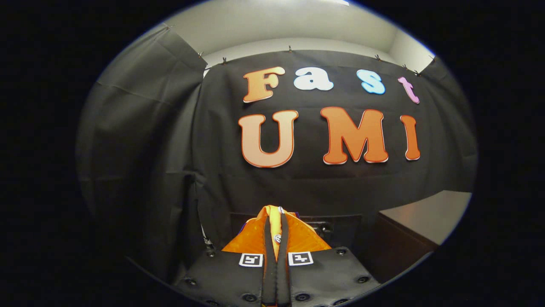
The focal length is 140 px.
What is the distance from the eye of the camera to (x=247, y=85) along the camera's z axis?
82.4 cm

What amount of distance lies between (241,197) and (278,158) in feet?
1.120

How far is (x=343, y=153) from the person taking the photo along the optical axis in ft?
2.102

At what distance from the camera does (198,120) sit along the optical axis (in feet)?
2.481

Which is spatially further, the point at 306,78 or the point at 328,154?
the point at 306,78

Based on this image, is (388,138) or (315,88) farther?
(315,88)

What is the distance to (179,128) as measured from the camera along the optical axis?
642 millimetres

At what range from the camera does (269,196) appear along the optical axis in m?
0.728

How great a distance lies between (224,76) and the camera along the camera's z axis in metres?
0.885

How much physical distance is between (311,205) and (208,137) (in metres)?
0.754

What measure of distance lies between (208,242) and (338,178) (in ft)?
3.079

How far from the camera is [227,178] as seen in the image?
0.797m

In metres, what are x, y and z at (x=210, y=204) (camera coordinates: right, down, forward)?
(-0.404, 0.315, 0.746)

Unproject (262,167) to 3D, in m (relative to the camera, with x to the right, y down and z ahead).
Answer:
(-0.078, 0.053, 0.748)

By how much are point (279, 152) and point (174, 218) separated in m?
0.726

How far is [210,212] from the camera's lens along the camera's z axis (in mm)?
734
